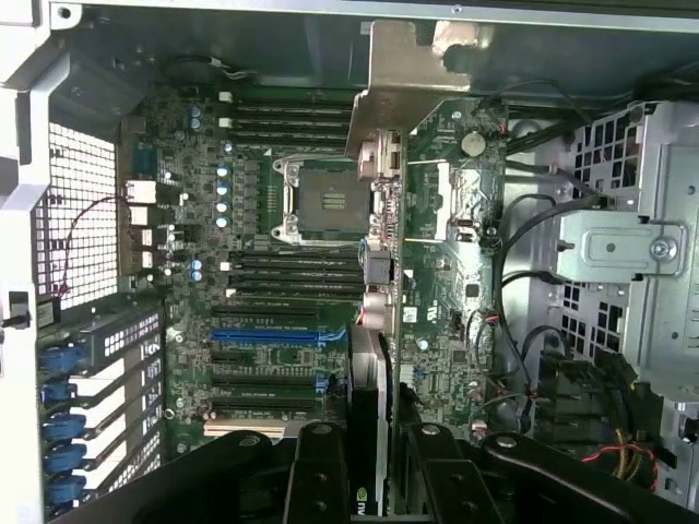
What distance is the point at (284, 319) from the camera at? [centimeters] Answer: Around 36.7 centimetres.
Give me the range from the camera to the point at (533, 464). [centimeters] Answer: About 9.2 centimetres from the camera.
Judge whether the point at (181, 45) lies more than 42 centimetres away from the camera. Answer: no
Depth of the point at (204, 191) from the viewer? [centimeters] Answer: The depth is 35.8 centimetres.
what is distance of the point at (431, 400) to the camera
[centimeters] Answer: Roughly 37.9 centimetres.
